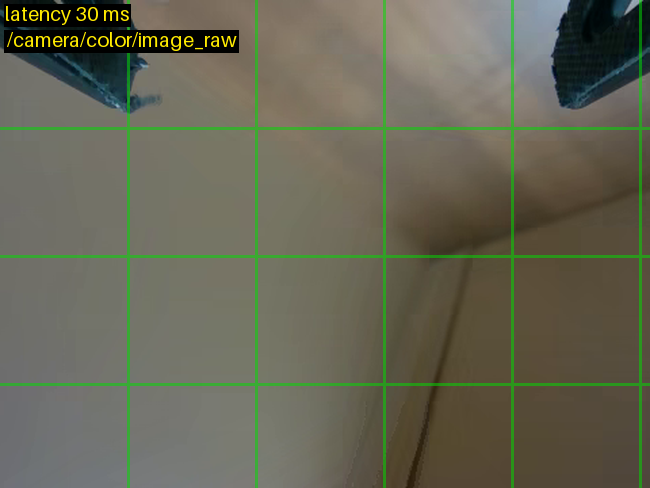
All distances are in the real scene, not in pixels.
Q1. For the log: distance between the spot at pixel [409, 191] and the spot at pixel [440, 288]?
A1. 195 millimeters

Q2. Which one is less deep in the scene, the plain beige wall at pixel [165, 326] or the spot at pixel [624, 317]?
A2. The spot at pixel [624, 317]

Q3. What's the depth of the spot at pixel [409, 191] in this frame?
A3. 760 millimeters

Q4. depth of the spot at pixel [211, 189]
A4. 670 millimeters

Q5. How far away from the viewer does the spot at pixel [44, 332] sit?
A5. 498 millimeters

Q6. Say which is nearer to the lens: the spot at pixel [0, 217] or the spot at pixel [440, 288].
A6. The spot at pixel [0, 217]

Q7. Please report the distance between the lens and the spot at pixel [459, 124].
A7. 613 millimeters

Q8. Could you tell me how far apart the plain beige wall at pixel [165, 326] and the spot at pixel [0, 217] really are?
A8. 222 millimeters

